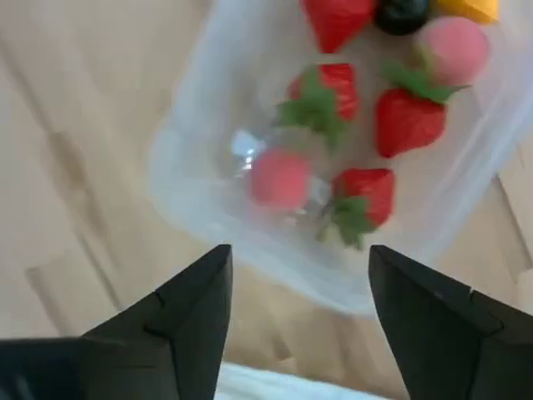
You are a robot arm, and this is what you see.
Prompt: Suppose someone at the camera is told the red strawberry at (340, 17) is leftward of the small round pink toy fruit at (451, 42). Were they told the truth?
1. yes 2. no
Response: 1.

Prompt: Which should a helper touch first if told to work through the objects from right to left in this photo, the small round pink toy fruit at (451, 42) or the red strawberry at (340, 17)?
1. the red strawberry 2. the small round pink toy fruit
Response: 2.

